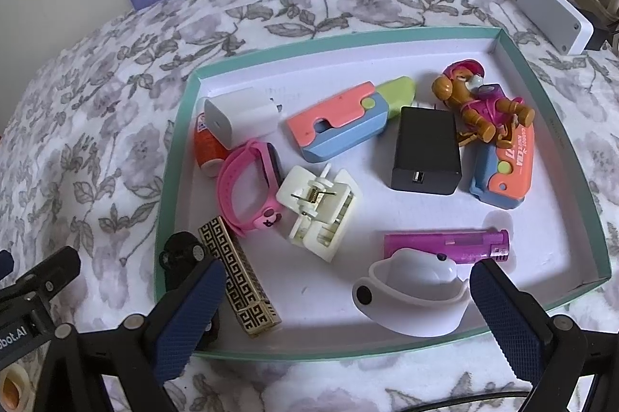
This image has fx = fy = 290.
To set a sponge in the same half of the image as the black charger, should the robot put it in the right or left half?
right
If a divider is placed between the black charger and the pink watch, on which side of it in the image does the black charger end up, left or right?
right
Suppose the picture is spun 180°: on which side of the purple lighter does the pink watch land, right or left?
right
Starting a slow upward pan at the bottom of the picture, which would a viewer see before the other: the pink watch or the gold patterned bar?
the gold patterned bar
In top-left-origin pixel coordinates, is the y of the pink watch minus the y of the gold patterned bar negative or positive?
negative
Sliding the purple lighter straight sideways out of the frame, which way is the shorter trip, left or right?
right
